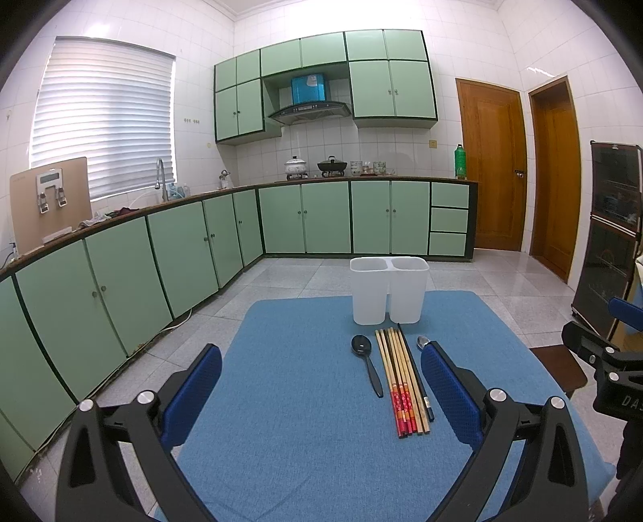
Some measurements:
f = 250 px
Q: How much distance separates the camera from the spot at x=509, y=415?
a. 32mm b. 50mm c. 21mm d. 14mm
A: b. 50mm
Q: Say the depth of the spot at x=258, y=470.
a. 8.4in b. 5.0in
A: a. 8.4in
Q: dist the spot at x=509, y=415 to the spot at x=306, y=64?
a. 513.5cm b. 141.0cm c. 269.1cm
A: c. 269.1cm
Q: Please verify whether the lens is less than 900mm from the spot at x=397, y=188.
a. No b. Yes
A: a. No
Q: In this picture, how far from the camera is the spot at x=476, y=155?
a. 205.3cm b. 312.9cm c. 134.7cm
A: a. 205.3cm
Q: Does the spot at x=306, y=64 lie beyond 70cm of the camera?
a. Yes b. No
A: a. Yes
